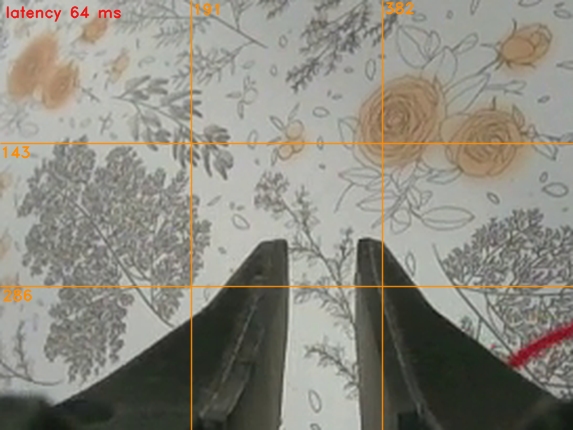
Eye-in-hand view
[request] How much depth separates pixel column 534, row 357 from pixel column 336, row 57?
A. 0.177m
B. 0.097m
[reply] B. 0.097m
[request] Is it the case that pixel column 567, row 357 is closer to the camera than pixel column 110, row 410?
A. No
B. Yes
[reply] A. No
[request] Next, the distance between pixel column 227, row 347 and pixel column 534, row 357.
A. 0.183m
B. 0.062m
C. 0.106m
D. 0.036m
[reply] A. 0.183m
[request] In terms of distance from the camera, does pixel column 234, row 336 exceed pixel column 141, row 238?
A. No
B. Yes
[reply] A. No
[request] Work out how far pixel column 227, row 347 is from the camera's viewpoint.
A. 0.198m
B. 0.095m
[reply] B. 0.095m
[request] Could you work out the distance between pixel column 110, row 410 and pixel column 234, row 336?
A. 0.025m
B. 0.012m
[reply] A. 0.025m
